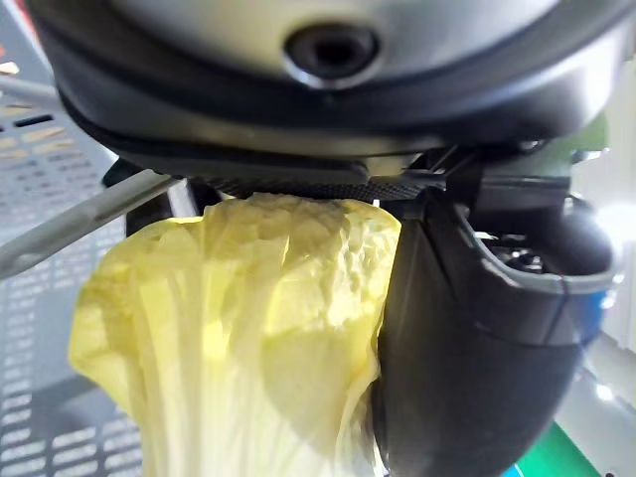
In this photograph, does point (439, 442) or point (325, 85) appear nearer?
point (325, 85)

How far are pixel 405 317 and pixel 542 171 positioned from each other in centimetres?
3.7

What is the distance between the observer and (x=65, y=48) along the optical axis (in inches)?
1.57

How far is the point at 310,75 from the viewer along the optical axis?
4.1 centimetres

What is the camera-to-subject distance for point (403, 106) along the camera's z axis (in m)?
0.042

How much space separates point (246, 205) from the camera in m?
0.096

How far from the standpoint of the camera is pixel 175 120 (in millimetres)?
47

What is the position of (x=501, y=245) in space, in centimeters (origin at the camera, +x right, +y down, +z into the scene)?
(3.1, -0.2, 5.4)

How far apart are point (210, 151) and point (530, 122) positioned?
0.174 feet

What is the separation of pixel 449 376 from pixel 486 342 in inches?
0.46

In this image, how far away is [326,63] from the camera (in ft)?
0.130

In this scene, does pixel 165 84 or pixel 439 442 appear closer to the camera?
pixel 165 84

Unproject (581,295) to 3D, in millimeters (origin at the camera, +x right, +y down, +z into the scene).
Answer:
(36, 6, 43)

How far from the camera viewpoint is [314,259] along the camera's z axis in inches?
3.46

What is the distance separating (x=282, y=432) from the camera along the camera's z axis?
7.8 centimetres

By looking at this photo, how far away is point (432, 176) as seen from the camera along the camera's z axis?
64mm

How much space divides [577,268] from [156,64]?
0.072 meters

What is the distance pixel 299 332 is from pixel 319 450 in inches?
1.24

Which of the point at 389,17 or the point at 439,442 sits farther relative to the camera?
the point at 439,442

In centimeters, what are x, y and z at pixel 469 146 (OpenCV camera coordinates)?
(2.4, -1.8, 5.0)
